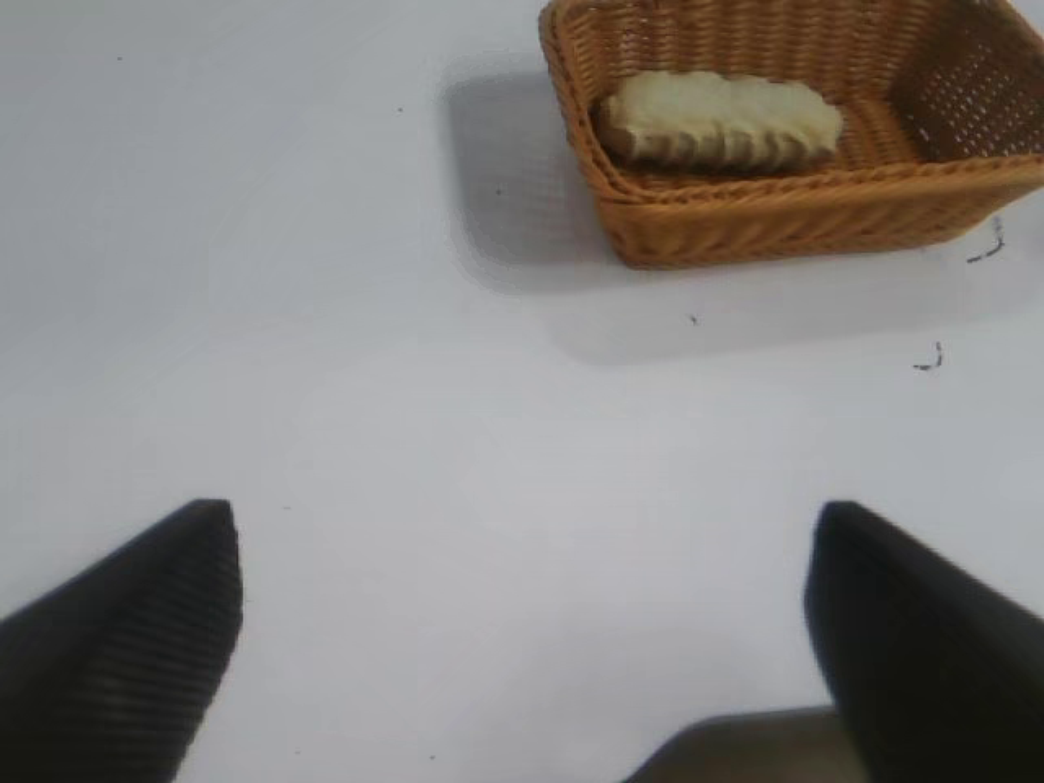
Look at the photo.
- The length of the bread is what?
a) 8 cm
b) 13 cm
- b) 13 cm
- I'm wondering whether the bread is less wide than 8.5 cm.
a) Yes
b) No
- a) Yes
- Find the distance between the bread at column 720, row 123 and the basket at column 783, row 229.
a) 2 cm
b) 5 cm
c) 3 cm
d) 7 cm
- d) 7 cm
